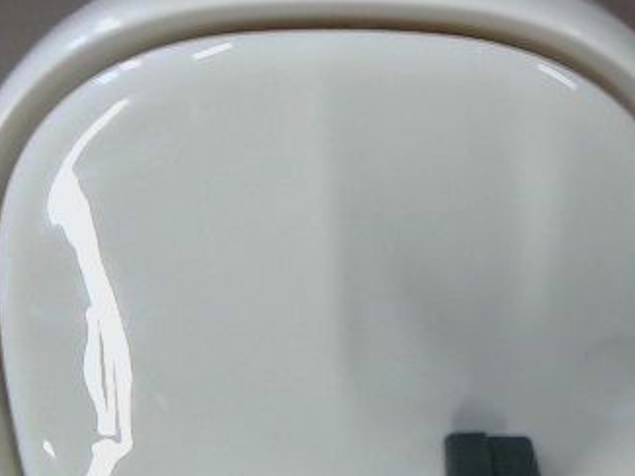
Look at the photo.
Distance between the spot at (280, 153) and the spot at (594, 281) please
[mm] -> 55mm
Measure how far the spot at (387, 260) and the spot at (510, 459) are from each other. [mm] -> 37mm
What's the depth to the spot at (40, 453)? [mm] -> 167mm
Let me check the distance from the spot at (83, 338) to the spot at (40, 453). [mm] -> 25mm
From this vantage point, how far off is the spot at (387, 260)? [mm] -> 148mm
